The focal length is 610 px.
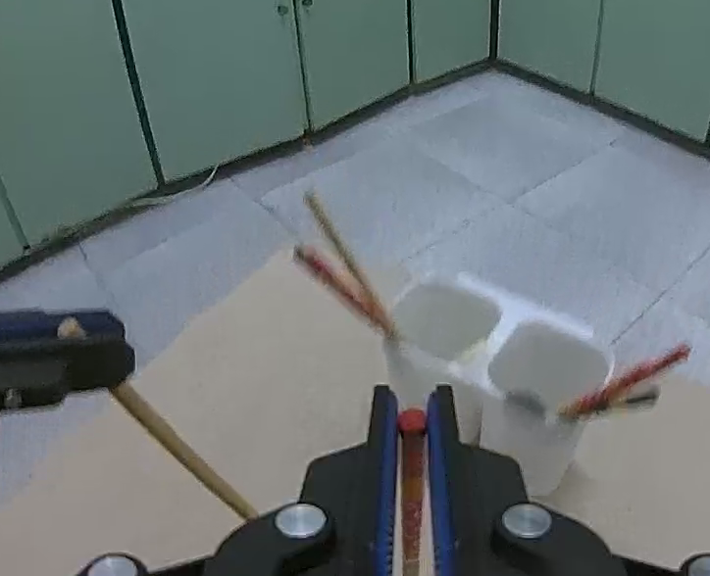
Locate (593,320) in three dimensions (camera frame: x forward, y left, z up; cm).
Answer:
(121.0, -50.5, -7.3)

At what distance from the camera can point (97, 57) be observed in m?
1.326

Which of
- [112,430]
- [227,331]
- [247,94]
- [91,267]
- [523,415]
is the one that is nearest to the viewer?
[523,415]

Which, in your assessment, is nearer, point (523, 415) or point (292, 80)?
point (523, 415)

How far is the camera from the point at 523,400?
1.122ft

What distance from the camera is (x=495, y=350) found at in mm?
372

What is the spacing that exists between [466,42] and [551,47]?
31.8 centimetres

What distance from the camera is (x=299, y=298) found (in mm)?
601

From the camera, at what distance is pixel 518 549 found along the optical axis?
0.077 metres

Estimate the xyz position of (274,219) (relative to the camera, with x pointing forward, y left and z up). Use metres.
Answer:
(1.570, 0.214, 0.178)

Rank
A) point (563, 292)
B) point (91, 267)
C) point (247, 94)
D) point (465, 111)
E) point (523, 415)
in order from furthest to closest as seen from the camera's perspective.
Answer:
point (465, 111) > point (247, 94) > point (91, 267) > point (563, 292) > point (523, 415)

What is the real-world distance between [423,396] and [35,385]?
299 mm

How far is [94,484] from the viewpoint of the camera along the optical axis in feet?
1.491

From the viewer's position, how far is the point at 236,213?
160.6 centimetres

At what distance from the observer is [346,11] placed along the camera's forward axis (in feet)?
5.464

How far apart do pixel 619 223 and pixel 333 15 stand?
1007 millimetres

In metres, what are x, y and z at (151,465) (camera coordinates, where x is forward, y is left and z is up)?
(0.467, 0.171, -0.148)

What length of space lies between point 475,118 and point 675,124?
66.6 cm

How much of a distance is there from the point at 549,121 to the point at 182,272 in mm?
1254

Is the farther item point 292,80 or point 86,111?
point 292,80

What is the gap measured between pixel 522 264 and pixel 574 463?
3.204ft

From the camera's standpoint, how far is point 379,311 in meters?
0.371

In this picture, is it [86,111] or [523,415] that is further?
[86,111]
